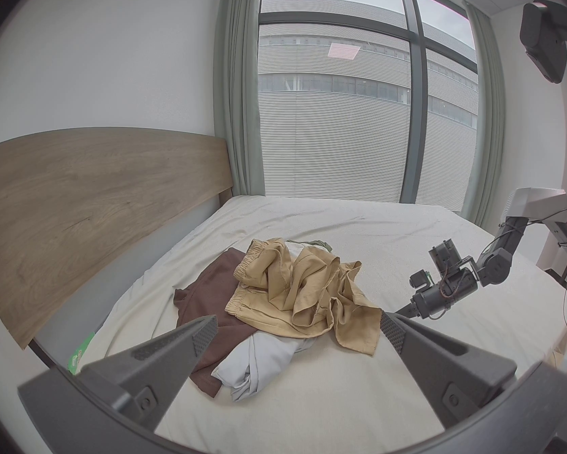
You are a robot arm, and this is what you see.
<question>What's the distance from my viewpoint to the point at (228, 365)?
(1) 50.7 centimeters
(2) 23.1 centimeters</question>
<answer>(2) 23.1 centimeters</answer>
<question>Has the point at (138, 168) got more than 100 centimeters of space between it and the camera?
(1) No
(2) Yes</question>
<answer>(1) No</answer>
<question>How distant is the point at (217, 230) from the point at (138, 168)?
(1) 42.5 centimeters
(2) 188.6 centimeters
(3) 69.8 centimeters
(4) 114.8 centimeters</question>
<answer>(1) 42.5 centimeters</answer>
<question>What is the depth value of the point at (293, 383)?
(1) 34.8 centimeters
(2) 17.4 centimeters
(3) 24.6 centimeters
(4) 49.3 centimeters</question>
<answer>(3) 24.6 centimeters</answer>
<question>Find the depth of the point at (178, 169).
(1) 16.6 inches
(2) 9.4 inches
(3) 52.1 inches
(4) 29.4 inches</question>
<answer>(4) 29.4 inches</answer>
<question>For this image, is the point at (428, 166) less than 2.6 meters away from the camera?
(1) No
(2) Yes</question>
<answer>(2) Yes</answer>
